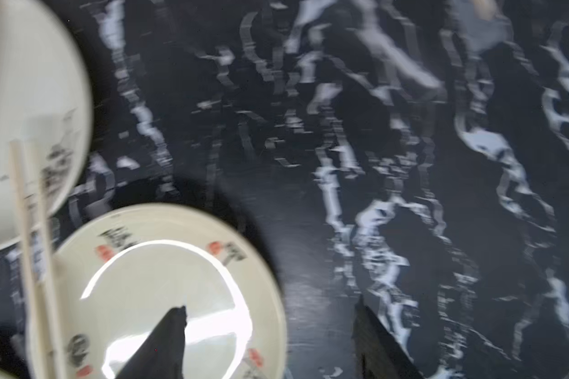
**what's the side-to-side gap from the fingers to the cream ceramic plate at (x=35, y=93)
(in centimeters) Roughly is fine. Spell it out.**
Left: fifteen centimetres

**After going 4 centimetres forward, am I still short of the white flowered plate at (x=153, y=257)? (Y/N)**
Y

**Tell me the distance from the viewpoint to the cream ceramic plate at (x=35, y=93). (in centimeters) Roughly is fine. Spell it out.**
Eighteen centimetres

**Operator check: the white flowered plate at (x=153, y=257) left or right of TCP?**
Left

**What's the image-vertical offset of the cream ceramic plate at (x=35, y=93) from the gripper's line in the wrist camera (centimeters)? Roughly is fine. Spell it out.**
Up: three centimetres

